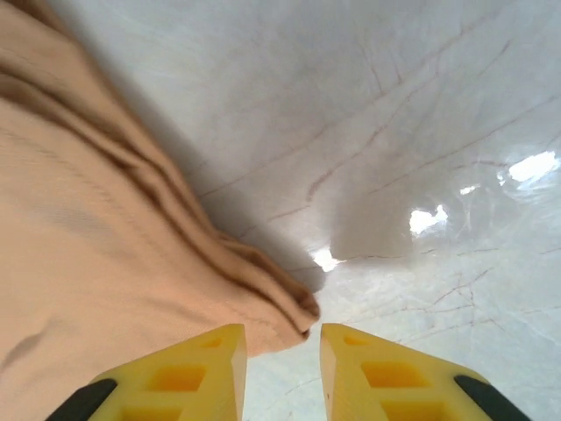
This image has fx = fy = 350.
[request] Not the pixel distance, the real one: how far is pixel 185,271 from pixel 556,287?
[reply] Roughly 10.8 cm.
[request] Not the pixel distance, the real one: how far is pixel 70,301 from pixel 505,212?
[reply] Roughly 15.0 cm.
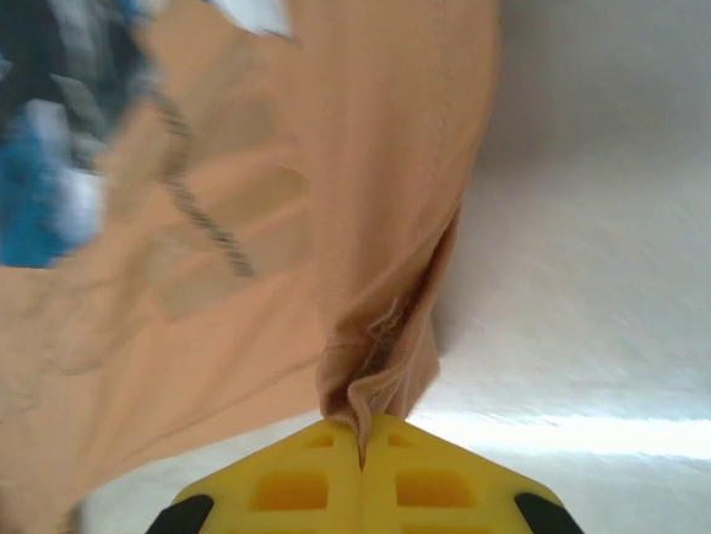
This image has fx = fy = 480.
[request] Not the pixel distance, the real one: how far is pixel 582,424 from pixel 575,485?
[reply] Roughly 2.3 cm.
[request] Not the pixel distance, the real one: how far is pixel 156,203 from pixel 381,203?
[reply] Roughly 10.7 cm.
